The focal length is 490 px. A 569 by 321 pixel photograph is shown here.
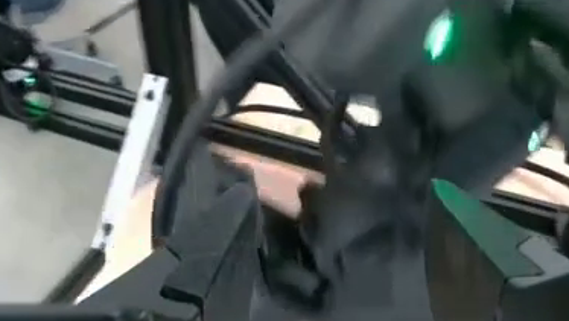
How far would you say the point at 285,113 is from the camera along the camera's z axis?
0.515m

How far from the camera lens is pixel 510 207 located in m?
0.428

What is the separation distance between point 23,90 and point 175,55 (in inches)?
8.93

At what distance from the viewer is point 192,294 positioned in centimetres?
6.6

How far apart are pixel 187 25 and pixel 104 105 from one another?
0.202m

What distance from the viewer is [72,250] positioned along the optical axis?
131.6 cm

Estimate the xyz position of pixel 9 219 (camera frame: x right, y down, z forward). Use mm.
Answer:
(-791, 171, 1385)

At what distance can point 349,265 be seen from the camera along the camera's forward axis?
224 mm

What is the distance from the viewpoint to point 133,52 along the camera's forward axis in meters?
1.964

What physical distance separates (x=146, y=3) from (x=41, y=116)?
0.231 m

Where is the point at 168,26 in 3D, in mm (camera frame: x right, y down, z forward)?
(-94, -108, 385)

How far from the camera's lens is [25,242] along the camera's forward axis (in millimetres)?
1326

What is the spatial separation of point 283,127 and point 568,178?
0.266 metres

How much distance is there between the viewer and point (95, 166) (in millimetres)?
1573

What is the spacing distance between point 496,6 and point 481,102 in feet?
0.105

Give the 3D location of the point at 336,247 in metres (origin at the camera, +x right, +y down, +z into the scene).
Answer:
(0.023, 0.037, 0.219)

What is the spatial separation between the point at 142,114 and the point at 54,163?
1322 mm

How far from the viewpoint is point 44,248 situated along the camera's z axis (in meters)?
1.316
